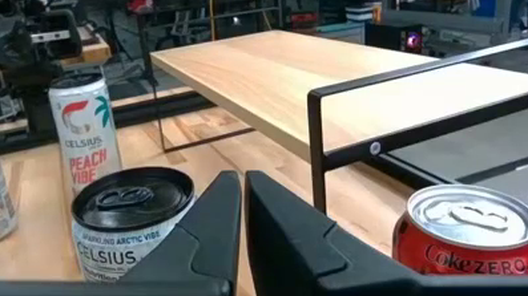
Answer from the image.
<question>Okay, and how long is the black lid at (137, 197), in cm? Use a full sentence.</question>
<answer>In the real world, the longest dimension of the black lid at (137, 197) is about 5.6 centimetres.</answer>
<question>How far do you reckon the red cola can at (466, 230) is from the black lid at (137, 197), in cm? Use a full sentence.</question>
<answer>The straight-line distance between the red cola can at (466, 230) and the black lid at (137, 197) is 15.2 centimetres.</answer>
